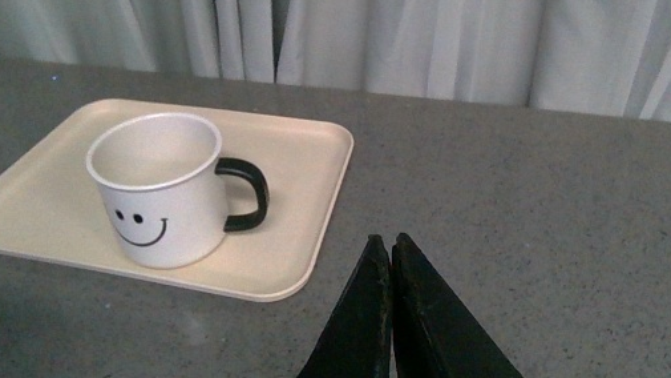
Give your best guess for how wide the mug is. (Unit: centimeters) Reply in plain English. 8.9 cm wide.
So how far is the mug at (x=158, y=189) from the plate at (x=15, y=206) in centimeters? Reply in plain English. approx 21.1 cm
